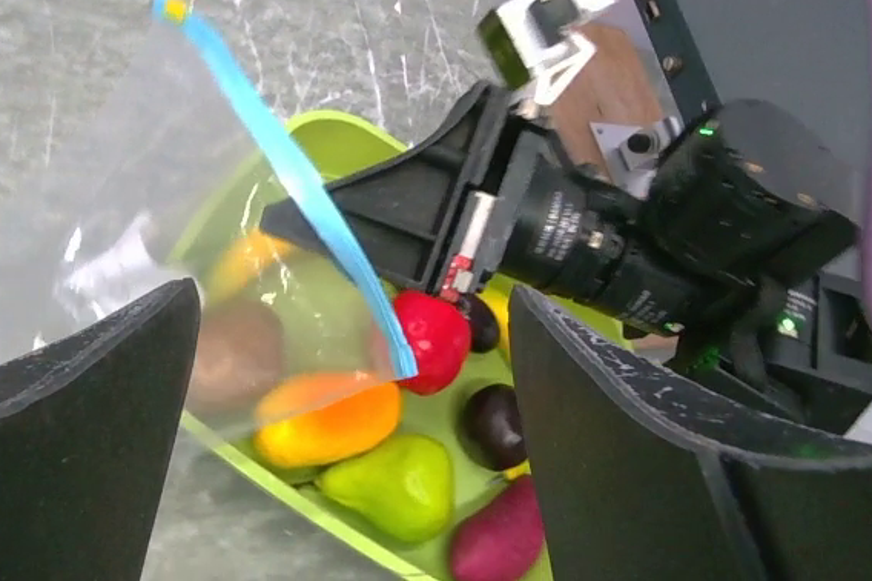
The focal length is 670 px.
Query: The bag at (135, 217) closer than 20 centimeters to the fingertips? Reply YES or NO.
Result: NO
